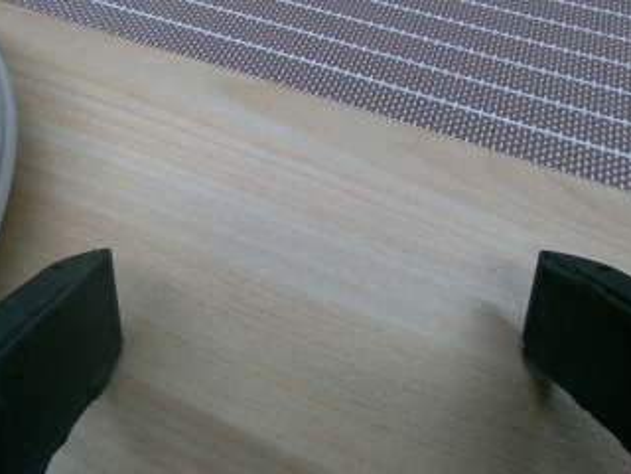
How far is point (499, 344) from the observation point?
10.1cm

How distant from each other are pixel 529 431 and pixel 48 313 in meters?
0.10

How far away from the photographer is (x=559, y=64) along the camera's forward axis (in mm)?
146

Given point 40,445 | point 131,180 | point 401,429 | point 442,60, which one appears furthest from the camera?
point 442,60

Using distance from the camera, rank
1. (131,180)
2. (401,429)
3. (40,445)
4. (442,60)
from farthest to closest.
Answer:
(442,60)
(131,180)
(401,429)
(40,445)

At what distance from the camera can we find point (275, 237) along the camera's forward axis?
0.11 meters

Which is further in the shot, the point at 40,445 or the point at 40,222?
the point at 40,222

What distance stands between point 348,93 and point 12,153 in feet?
0.30

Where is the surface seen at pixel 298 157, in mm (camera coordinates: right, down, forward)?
(-5, -23, 121)

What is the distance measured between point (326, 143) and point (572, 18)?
105mm

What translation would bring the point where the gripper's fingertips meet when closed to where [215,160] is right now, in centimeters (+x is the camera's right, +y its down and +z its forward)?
(-2.8, -3.0, 0.6)

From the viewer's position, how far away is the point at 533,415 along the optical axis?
95 millimetres

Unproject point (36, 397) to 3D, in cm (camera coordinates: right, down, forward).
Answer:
(-4.0, 2.3, 5.7)

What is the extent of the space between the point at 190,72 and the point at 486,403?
123mm

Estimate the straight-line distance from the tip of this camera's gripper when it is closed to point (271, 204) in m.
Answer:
0.02

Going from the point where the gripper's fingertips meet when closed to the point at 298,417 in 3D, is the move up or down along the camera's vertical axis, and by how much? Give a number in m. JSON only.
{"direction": "down", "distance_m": 0.030}

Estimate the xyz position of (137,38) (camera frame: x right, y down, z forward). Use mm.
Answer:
(-60, -67, 139)

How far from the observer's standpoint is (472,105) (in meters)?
0.14

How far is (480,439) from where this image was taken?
92 millimetres

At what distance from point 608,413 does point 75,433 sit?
3.92 inches

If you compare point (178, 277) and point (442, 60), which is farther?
point (442, 60)

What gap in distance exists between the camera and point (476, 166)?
0.12m

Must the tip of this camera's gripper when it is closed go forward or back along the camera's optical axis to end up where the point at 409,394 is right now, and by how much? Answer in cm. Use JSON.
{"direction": "back", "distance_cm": 1.8}

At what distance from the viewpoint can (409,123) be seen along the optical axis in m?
0.13

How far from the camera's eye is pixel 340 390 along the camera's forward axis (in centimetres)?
9.4

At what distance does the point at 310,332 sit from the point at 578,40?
13.7 centimetres

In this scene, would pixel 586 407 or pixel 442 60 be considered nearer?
pixel 586 407
